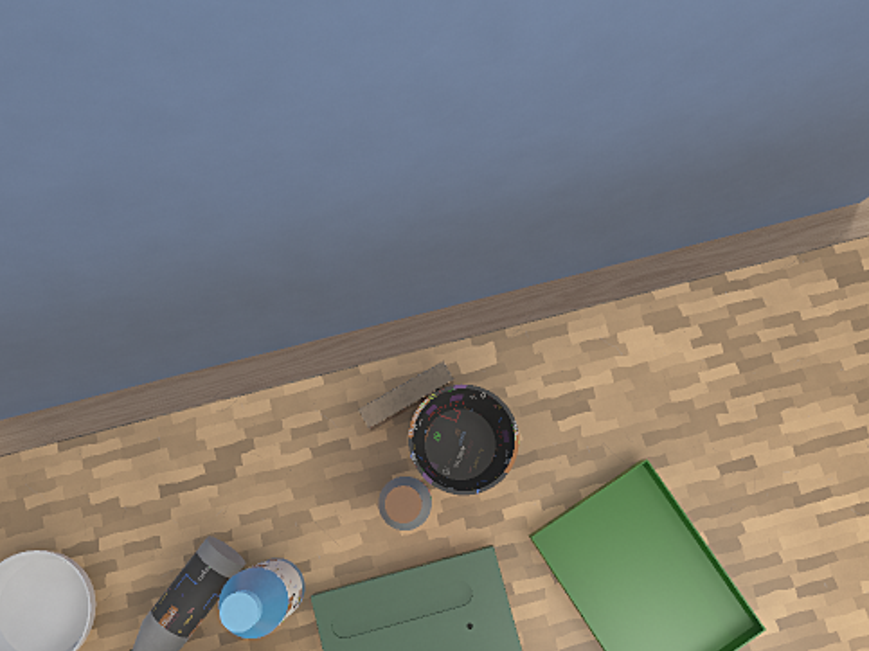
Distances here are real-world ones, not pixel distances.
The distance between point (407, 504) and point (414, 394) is 0.14 m.
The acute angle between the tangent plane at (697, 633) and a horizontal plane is 0°.
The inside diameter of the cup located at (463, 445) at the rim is 0.09 m.
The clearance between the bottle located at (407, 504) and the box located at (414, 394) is 0.05 m.
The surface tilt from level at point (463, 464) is 0°.
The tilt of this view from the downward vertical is 13°.
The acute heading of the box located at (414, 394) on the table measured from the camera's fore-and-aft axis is 59°.
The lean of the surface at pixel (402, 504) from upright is 90°.
